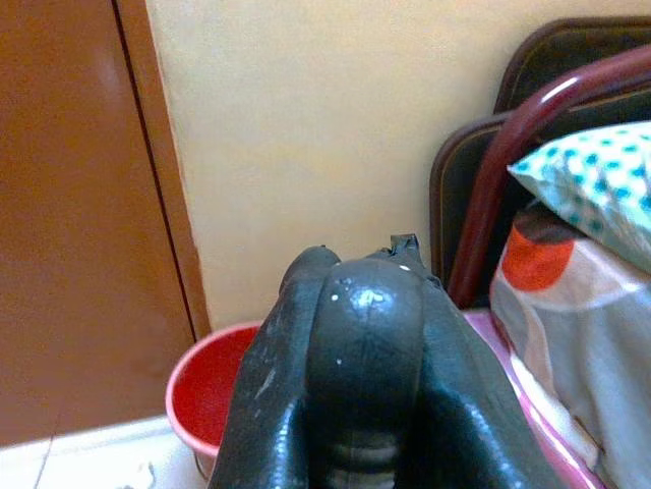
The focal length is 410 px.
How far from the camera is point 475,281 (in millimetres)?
700

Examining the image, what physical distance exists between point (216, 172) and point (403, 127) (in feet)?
1.005

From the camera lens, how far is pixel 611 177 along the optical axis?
0.462 meters

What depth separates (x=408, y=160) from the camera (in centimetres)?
69.9

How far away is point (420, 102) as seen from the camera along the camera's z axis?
0.652m

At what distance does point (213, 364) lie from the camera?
0.761 metres

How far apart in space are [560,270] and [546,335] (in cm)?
9.3

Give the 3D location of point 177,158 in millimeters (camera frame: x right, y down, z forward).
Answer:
(-227, -119, 622)

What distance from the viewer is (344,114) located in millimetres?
637

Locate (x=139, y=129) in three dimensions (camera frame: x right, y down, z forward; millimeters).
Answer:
(-273, -155, 596)

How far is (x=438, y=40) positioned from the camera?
610 millimetres

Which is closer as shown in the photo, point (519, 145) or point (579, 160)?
point (579, 160)

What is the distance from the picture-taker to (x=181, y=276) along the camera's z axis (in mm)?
741

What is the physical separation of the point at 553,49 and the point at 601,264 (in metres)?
0.346

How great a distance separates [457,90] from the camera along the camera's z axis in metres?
0.653

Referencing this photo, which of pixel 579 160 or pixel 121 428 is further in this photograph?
pixel 121 428

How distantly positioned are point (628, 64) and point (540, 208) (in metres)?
0.220

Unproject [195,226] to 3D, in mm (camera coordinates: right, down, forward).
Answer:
(-222, -18, 693)

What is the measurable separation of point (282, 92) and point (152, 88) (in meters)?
0.178

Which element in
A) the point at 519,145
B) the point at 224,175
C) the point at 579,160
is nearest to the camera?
the point at 579,160

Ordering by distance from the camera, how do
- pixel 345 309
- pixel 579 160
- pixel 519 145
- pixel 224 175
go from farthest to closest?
1. pixel 224 175
2. pixel 519 145
3. pixel 579 160
4. pixel 345 309

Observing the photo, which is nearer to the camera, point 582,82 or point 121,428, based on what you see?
point 582,82

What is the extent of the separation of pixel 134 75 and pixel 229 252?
12.29 inches
